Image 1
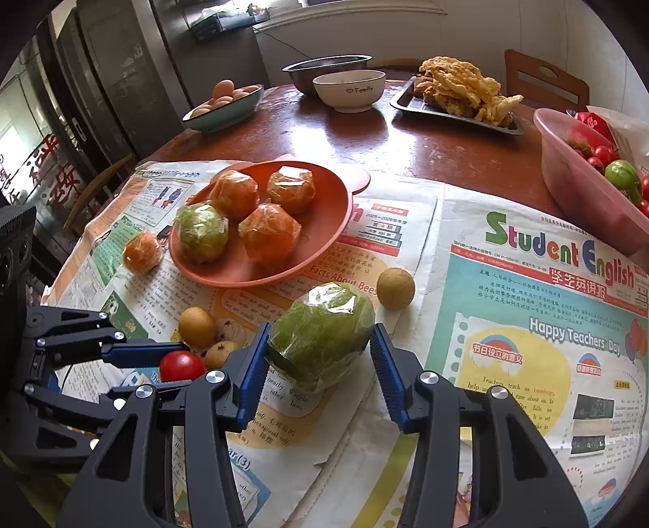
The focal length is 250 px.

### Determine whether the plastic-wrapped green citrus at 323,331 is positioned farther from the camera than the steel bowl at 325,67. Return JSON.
{"value": false}

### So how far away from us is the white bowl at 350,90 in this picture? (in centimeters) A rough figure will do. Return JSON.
{"value_cm": 28}

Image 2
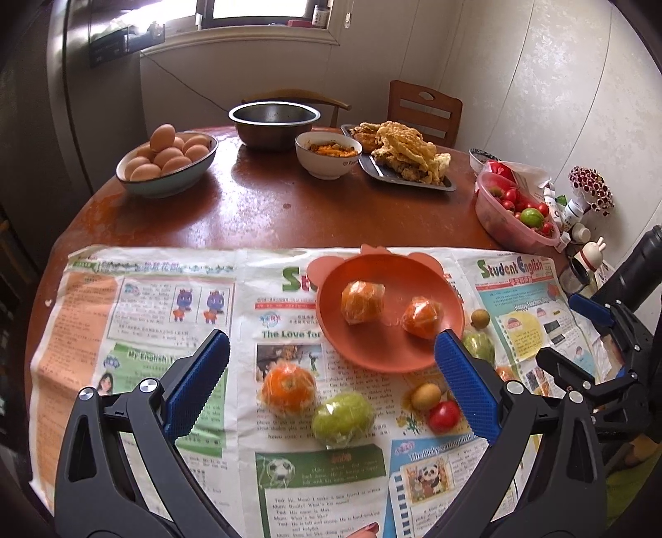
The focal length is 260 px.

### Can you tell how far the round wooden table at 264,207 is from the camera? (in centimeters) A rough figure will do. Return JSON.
{"value_cm": 35}

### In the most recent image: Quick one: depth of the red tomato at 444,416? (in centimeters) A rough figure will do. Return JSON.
{"value_cm": 18}

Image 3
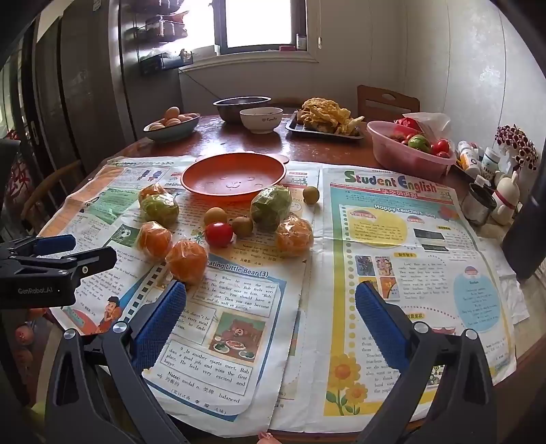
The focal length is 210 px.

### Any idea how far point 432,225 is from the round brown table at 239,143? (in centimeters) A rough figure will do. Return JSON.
{"value_cm": 42}

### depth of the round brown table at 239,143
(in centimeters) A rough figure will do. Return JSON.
{"value_cm": 46}

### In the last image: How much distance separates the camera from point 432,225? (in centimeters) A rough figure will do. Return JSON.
{"value_cm": 24}

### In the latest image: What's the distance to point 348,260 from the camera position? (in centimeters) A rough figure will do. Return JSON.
{"value_cm": 21}

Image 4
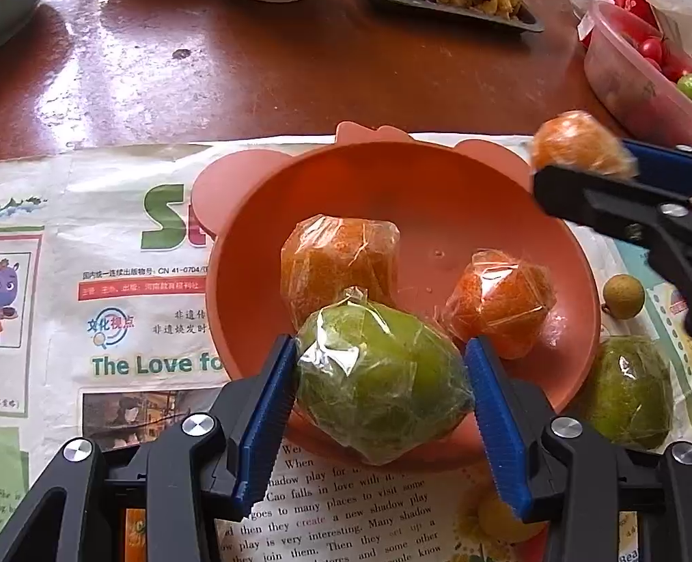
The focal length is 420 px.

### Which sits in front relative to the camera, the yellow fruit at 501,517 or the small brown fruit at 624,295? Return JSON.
{"value": "yellow fruit"}

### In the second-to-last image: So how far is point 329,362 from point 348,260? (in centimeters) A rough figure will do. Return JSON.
{"value_cm": 11}

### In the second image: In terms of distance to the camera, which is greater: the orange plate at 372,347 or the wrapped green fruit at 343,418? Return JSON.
{"value": "orange plate"}

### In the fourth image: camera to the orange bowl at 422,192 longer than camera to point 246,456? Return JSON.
{"value": true}

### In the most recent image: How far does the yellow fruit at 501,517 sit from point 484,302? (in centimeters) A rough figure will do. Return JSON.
{"value_cm": 8}

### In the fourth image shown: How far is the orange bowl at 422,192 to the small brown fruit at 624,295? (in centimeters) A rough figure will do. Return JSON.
{"value_cm": 12}

